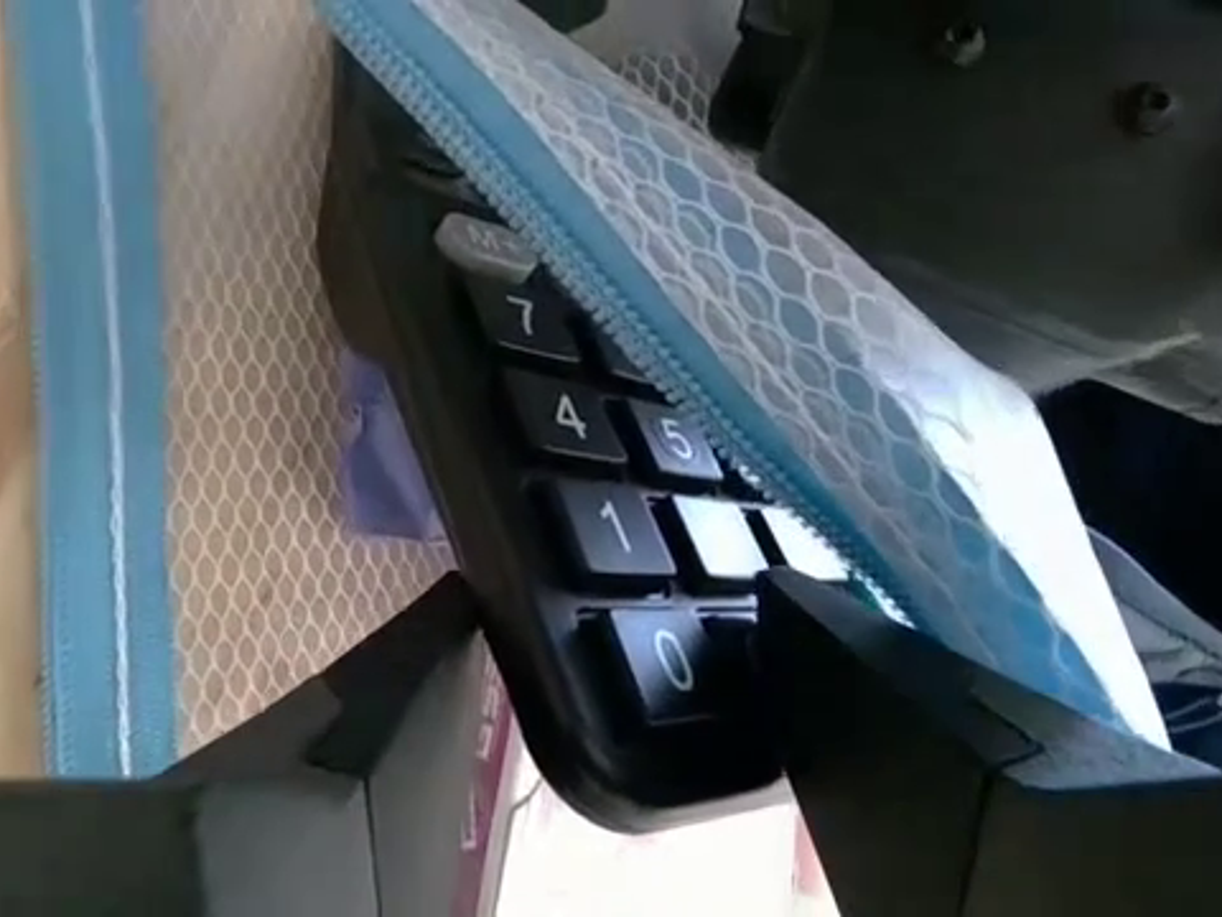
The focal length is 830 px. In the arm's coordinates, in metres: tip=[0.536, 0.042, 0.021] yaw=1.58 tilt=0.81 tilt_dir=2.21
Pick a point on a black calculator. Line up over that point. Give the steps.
Black calculator: pixel (602, 485)
Going straight down, the gripper lands at: (631, 601)
Gap right in the image: about -0.010 m
Gap up in the image: about 0.015 m
Image right, in the arm's axes = (cos(yaw), sin(yaw)) = (cos(1.58), sin(1.58)) = (-0.009, 1.000)
Image up, in the arm's axes = (-sin(yaw), cos(yaw)) = (-1.000, -0.009)
Move = gap right * image right + gap up * image up = -0.010 * (-0.009, 1.000) + 0.015 * (-1.000, -0.009) = (-0.015, -0.010) m
New position = tip + move = (0.536, 0.042) + (-0.015, -0.010) = (0.521, 0.032) m
Length of the move = sqrt((-0.015)^2 + (-0.010)^2) = 0.018 m
Lined up already (within 0.02 m)? 0.018 < 0.02, so yes
